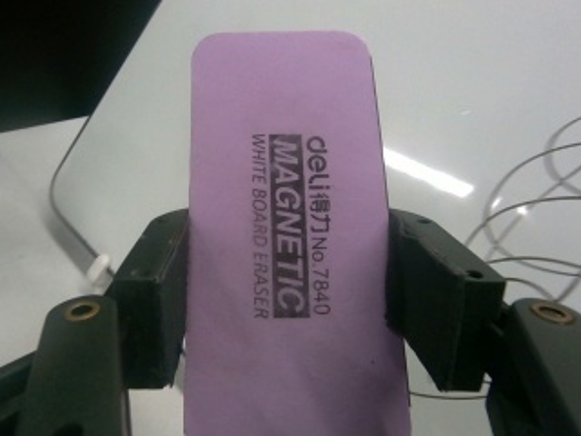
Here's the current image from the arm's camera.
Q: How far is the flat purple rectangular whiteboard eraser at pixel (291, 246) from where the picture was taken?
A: The flat purple rectangular whiteboard eraser at pixel (291, 246) has a depth from the camera of 9.1 centimetres.
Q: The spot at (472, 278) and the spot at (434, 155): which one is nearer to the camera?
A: In the depth comparison of the spot at (472, 278) and the spot at (434, 155), the closer one is the spot at (472, 278).
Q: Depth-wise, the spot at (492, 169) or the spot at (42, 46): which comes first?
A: Between the spot at (492, 169) and the spot at (42, 46), the one more in the foreground is the spot at (492, 169).
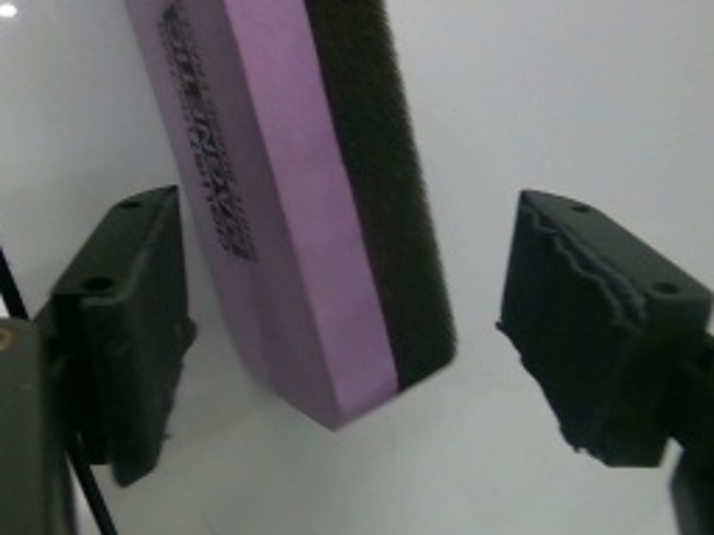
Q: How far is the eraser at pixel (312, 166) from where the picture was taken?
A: The eraser at pixel (312, 166) has a depth from the camera of 10.3 centimetres.
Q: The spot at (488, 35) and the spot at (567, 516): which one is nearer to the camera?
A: In the depth comparison of the spot at (488, 35) and the spot at (567, 516), the closer one is the spot at (488, 35).
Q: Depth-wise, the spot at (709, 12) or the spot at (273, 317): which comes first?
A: Between the spot at (709, 12) and the spot at (273, 317), the one more in the foreground is the spot at (273, 317).
